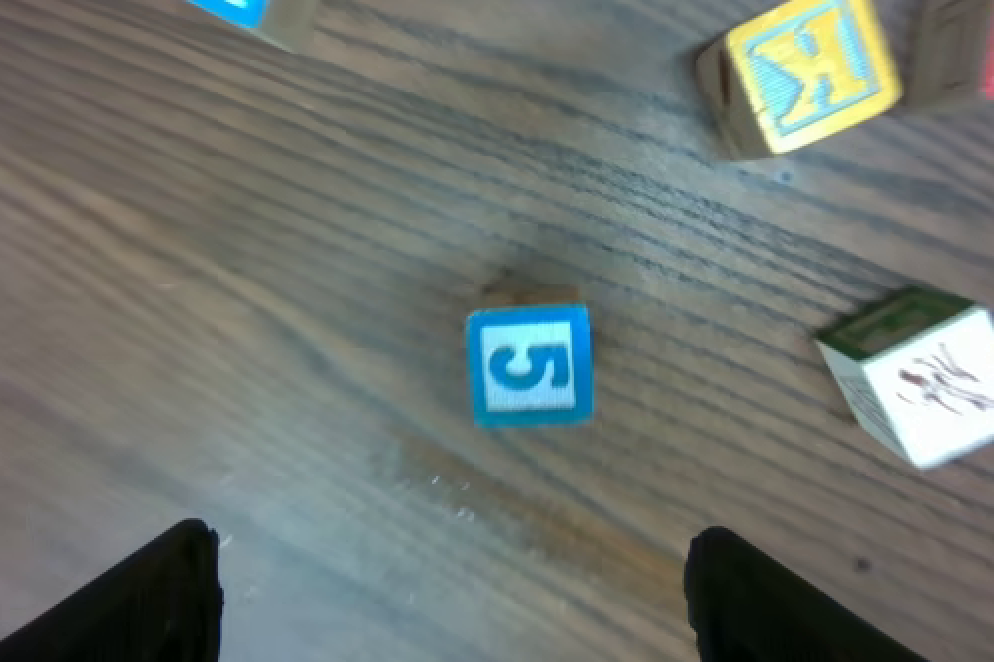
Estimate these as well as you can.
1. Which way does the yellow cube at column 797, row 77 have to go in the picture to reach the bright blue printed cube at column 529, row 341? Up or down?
down
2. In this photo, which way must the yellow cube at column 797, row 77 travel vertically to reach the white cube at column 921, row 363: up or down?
down
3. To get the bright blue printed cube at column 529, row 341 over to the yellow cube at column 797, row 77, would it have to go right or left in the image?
right
